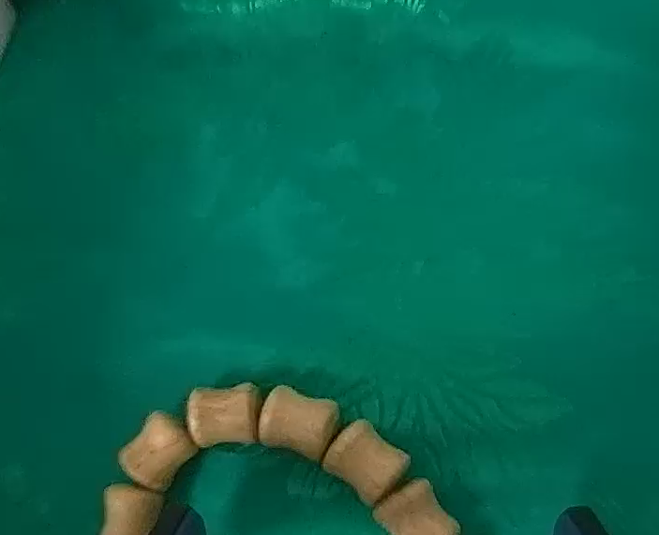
**Is the point at <486, 87> less than 200 mm from the camera? Reply YES or NO.**
YES.

**Camera distance of the green cloth seen at <475, 194>?**
Roughly 155 mm.

**Less than 60 mm between the lens and the point at <188, 481>? Reply YES or NO.**
NO.

**Now determine: the point at <368, 35> or the point at <233, 332>, which is farther from the camera?**
The point at <368, 35>.

